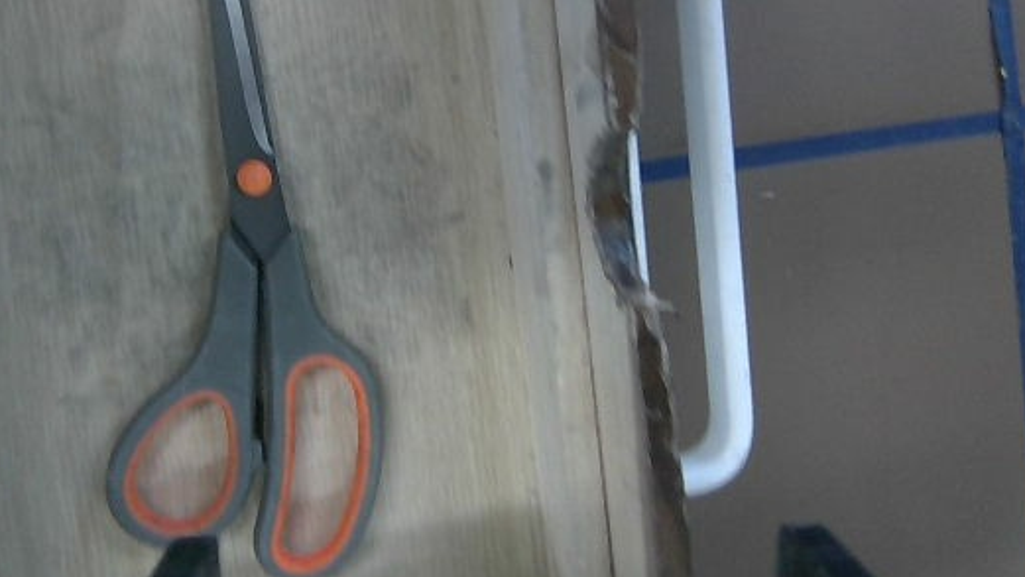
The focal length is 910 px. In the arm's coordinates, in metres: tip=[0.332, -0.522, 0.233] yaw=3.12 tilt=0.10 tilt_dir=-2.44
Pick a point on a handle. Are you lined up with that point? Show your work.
Handle: at (711, 463)
Going straight down, the gripper lands at: (438, 392)
Offset right in the image ≈ 0.074 m
Offset up in the image ≈ -0.017 m
Image right, in the arm's axes = (cos(yaw), sin(yaw)) = (cos(3.12), sin(3.12)) = (-1.000, 0.022)
Image up, in the arm's axes = (-sin(yaw), cos(yaw)) = (-0.022, -1.000)
Move = offset right · image right + offset up · image up = 0.074 · (-1.000, 0.022) + (-0.017) · (-0.022, -1.000) = (-0.074, 0.019) m
Target = tip + move = (0.332, -0.522) + (-0.074, 0.019) = (0.258, -0.503) m
Distance to move = √((-0.074)² + 0.019²) = 0.076 m
Lined up (within 0.02 m)? 0.076 ≥ 0.02, so no
